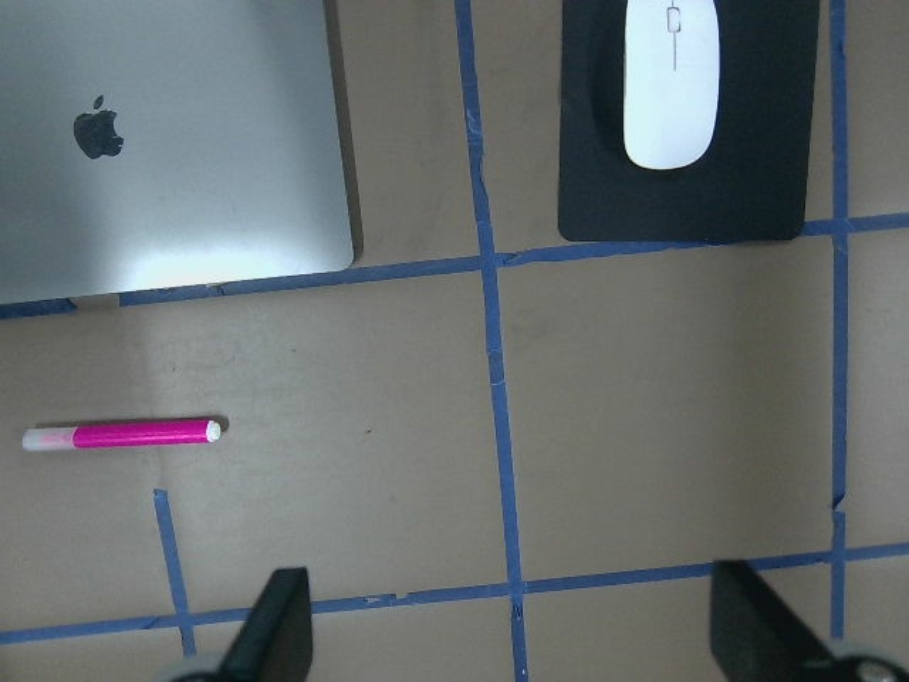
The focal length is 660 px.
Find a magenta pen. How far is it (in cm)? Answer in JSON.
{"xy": [178, 432], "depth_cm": 44.7}
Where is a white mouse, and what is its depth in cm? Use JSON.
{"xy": [671, 34], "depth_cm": 40.3}
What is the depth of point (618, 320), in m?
0.451
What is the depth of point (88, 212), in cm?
42.2
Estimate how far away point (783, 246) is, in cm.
44.4
